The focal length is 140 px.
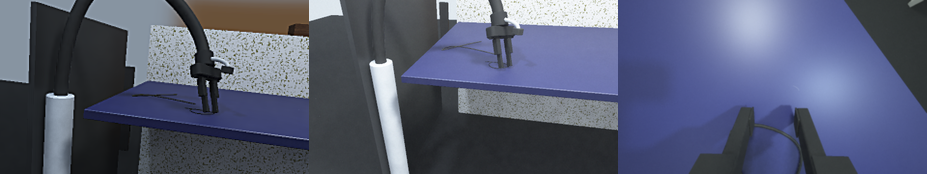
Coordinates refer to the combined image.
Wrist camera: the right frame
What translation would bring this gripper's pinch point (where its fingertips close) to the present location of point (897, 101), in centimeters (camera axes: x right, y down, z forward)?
(14.1, -1.0, 2.8)

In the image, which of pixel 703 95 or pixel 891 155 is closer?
pixel 703 95

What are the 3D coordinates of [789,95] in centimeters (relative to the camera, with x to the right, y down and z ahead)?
(1.8, 0.9, 14.4)

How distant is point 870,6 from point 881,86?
1.180m

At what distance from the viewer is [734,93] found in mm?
137

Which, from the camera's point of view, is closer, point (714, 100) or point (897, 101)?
point (714, 100)

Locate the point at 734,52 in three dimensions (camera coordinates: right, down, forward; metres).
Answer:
(-0.038, -0.033, 0.137)

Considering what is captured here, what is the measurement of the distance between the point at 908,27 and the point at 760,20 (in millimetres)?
1419

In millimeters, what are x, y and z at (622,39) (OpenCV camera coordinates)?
(-134, -42, 125)

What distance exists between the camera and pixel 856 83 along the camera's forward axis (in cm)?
15.3

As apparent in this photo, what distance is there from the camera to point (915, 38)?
1052 mm

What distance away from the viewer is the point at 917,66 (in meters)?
1.056

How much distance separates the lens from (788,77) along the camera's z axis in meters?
0.144

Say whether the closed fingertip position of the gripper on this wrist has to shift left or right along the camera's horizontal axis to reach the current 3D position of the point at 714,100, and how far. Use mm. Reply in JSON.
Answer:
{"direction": "left", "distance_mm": 57}

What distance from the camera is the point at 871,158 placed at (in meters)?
0.156

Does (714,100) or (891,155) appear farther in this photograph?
(891,155)

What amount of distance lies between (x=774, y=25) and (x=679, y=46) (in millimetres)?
92

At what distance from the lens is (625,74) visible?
12.5 centimetres

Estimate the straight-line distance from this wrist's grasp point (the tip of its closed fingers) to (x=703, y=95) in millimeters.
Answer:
70

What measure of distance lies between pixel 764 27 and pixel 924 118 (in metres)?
0.211

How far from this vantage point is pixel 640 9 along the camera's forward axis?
0.126 m

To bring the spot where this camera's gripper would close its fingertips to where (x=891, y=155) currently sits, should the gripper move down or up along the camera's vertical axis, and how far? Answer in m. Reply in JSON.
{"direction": "down", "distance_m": 0.050}

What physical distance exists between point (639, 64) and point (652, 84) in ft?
0.069

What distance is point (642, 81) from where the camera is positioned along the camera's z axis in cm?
12.7

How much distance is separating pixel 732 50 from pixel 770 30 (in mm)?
44
